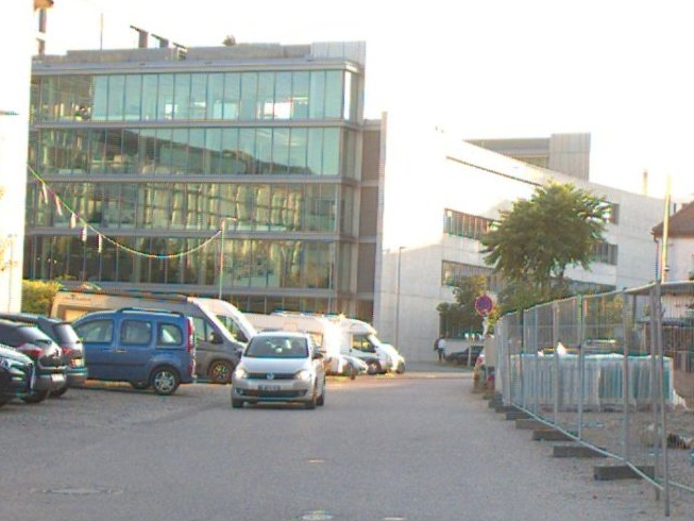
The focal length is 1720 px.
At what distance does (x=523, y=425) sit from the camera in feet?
94.2

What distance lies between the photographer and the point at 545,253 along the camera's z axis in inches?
2101

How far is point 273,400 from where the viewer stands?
118 ft

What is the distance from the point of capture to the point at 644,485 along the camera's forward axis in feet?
57.0

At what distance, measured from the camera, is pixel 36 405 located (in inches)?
1243
